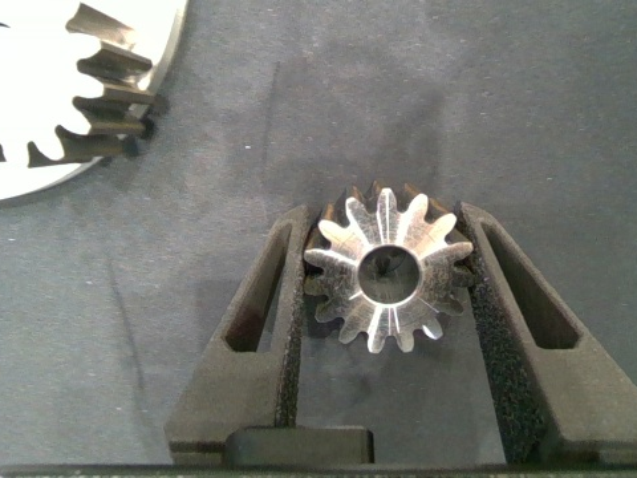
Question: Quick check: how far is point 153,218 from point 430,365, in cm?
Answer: Approximately 9.7 cm.

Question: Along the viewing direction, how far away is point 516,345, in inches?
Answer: 3.0 in from the camera.

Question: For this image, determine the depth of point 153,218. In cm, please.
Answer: It's 13.1 cm away.

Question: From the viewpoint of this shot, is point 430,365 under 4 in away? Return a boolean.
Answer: False

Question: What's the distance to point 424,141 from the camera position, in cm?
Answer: 12.0 cm from the camera.

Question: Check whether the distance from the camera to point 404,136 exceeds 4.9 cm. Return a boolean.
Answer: True

